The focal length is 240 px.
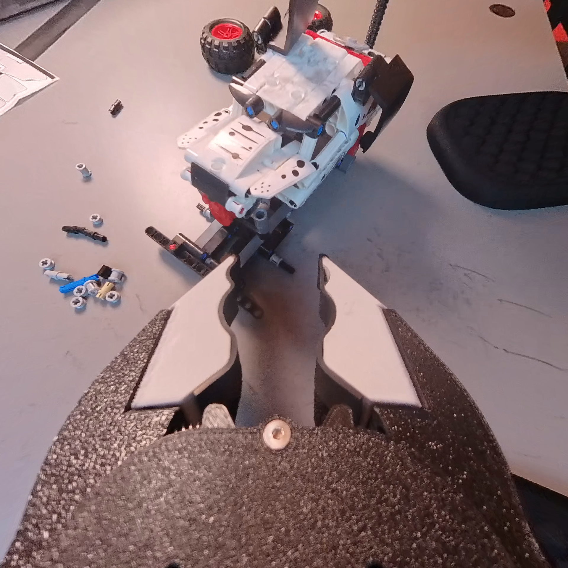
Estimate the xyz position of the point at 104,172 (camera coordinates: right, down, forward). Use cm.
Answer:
(-15.3, -9.5, 20.3)

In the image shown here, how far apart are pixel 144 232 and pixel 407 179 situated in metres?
0.23

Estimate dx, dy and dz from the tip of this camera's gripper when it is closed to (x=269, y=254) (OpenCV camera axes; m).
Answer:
(-0.010, -0.007, 0.020)

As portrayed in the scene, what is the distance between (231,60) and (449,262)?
11.39 inches

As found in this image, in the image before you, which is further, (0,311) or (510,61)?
(510,61)

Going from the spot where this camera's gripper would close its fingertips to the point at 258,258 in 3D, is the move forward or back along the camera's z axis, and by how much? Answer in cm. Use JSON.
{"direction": "forward", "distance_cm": 2.7}

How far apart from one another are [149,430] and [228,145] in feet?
0.40

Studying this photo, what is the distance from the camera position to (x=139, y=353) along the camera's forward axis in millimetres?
75

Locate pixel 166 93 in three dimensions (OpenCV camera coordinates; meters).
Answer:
(-0.120, -0.195, 0.244)

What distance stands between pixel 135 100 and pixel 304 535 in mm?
335

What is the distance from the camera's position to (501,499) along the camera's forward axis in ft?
0.15

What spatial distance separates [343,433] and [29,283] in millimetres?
222

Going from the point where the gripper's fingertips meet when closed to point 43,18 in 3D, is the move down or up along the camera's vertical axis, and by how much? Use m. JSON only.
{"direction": "up", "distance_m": 0.298}

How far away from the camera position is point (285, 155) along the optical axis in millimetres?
132

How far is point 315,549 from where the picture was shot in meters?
0.04

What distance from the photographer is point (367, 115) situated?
148 millimetres

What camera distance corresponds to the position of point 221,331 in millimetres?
83

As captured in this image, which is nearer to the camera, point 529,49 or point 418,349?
point 418,349

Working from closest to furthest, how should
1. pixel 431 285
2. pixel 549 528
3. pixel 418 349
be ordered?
pixel 418 349, pixel 549 528, pixel 431 285

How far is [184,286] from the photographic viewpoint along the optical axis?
17.0 centimetres

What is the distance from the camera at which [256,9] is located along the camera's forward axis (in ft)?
1.02

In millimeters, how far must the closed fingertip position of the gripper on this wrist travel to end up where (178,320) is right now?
80

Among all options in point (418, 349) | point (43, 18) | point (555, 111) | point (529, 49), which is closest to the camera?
point (418, 349)

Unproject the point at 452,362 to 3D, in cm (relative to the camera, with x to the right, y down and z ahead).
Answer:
(11.2, 5.2, 15.9)

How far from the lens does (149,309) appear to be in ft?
0.53

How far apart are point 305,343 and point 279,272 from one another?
54 mm
